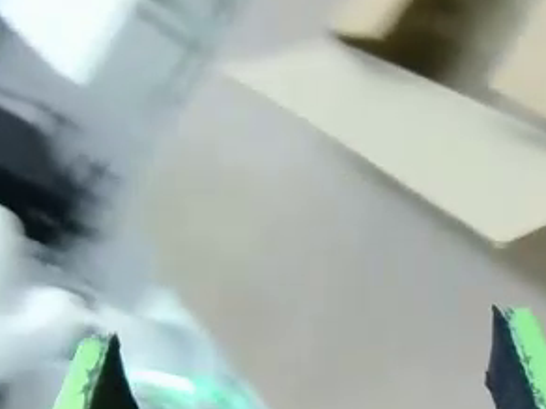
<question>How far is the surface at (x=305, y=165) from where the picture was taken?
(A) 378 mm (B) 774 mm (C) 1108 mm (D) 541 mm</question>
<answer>B</answer>
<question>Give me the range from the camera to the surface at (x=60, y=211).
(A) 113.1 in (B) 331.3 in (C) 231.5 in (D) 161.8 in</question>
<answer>A</answer>
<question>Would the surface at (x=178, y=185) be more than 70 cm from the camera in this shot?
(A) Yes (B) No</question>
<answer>A</answer>
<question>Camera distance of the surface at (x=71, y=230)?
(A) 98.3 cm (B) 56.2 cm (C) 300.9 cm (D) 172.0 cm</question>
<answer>C</answer>
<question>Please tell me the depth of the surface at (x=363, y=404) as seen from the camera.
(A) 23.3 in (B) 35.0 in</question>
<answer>A</answer>
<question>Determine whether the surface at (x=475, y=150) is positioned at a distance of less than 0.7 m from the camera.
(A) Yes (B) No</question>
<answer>A</answer>
